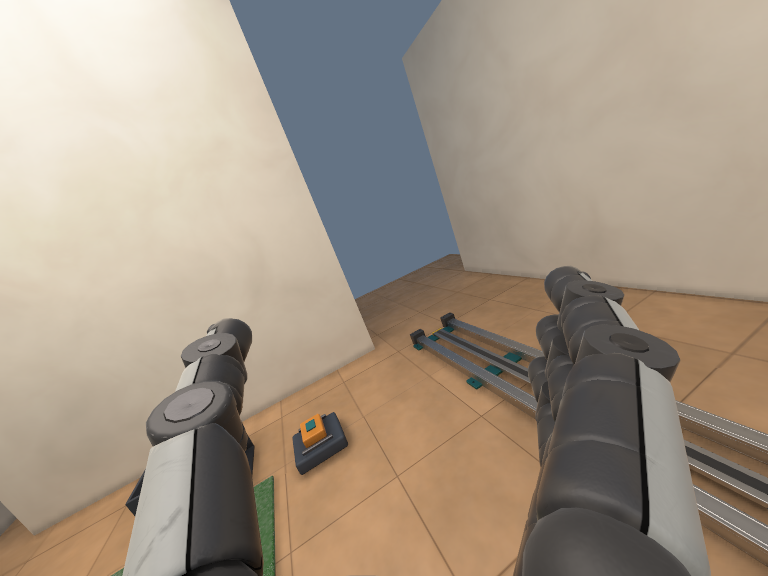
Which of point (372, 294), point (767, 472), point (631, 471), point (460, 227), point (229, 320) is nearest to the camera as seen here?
point (631, 471)

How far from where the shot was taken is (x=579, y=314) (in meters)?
0.084

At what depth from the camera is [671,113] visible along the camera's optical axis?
943 mm

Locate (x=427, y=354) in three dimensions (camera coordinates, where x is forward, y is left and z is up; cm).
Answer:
(137.4, -21.0, -32.2)

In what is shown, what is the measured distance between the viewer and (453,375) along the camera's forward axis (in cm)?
115.6

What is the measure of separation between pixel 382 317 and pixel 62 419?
1606 mm

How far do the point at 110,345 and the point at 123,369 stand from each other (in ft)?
0.374

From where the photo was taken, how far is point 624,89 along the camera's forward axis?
40.16 inches

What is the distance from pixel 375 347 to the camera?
1.644 metres

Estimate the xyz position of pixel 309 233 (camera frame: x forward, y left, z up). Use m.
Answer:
(1.417, 0.372, 0.272)

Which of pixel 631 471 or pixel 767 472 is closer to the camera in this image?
pixel 631 471

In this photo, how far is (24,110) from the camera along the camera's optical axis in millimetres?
1007

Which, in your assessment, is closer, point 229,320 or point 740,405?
point 229,320

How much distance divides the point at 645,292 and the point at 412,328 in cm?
108.8

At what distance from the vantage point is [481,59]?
4.764 feet

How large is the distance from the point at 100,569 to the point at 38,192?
1.300 meters

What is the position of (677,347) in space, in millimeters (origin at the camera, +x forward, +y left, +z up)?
(891, -921, -187)

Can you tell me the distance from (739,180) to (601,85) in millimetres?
549

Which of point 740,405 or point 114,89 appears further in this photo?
point 114,89

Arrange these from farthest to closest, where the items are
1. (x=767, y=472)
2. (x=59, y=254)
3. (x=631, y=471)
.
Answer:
(x=59, y=254), (x=767, y=472), (x=631, y=471)

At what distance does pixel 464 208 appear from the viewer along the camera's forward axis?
2.051 metres

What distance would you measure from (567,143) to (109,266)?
6.575ft

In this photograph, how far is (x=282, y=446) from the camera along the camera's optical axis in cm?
112.5
